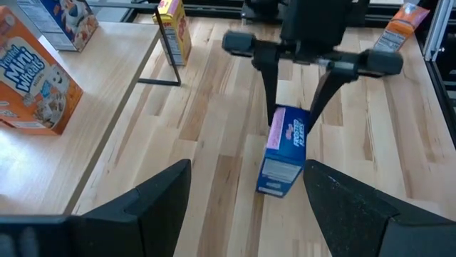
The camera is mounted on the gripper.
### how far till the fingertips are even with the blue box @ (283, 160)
The gripper's remaining advance to be level with the blue box @ (283, 160) is 11.9 centimeters.

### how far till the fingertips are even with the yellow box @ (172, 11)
The gripper's remaining advance to be level with the yellow box @ (172, 11) is 39.9 centimeters.

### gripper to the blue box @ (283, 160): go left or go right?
To grasp the blue box @ (283, 160), the jaws have to slide right.

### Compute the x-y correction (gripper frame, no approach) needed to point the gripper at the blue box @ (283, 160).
The sideways and vertical offset from the gripper's axis to the blue box @ (283, 160) is 4.6 centimeters to the right and 5.6 centimeters down.

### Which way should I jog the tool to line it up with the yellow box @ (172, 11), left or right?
The side of the gripper that the yellow box @ (172, 11) is on is the left.

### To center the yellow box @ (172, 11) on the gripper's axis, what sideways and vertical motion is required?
The alignment correction needed for the yellow box @ (172, 11) in the gripper's frame is 12.3 centimeters to the left and 12.1 centimeters up.

